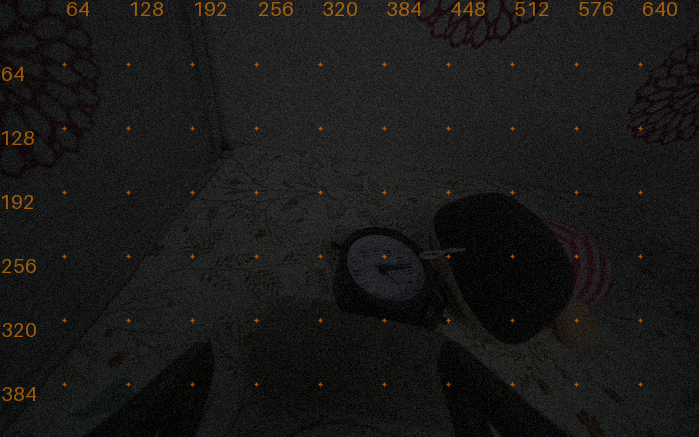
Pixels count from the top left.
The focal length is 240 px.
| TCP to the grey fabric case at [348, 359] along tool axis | 4.4cm |
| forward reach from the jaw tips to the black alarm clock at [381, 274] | 10.9cm |
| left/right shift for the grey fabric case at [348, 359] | Right by 1.1cm |
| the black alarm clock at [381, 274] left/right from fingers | Right by 4.3cm |
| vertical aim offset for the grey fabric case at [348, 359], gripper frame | Down by 6.8cm |
